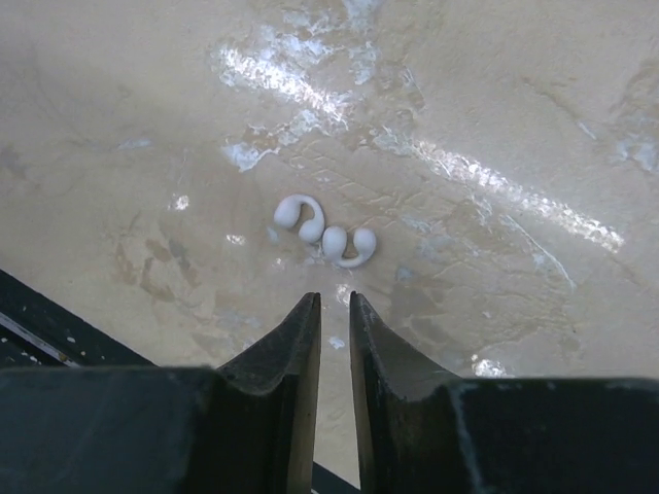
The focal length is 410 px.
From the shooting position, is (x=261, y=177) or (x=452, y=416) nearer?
(x=452, y=416)

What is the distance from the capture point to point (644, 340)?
0.195 meters

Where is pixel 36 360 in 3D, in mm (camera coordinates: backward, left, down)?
(-268, 202, 72)

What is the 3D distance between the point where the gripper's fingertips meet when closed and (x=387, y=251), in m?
0.075

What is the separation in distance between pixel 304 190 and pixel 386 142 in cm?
5.1

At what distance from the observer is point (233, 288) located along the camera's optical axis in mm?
236

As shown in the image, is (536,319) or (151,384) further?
(536,319)

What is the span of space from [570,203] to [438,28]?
0.358 ft

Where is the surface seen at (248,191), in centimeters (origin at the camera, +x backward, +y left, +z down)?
(-22.9, 5.0, -3.5)

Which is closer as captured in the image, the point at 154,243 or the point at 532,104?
the point at 532,104

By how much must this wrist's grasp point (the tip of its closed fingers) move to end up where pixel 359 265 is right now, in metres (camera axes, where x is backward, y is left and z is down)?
(-0.070, -0.013, -0.012)

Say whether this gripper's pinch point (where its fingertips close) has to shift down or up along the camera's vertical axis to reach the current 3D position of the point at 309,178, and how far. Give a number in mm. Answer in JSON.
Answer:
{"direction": "up", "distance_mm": 59}

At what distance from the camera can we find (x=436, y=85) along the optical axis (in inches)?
8.03

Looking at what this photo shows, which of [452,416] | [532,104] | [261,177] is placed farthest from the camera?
[261,177]

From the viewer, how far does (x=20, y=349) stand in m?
0.269

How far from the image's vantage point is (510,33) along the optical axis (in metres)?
0.195

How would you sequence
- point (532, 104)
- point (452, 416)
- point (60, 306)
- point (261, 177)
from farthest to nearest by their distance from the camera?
point (60, 306)
point (261, 177)
point (532, 104)
point (452, 416)

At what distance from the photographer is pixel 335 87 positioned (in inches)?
8.43

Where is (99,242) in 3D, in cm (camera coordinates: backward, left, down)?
(-25.1, 14.9, -0.7)

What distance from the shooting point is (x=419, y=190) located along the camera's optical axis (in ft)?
0.689

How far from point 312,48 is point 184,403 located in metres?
0.219

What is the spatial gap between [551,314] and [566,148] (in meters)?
0.082

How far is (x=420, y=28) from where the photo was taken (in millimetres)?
203

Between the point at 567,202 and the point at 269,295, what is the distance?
0.163m

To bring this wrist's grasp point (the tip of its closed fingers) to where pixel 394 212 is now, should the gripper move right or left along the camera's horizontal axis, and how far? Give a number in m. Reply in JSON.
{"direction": "right", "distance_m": 0.031}

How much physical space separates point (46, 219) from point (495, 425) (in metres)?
0.304

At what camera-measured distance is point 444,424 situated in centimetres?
3.3
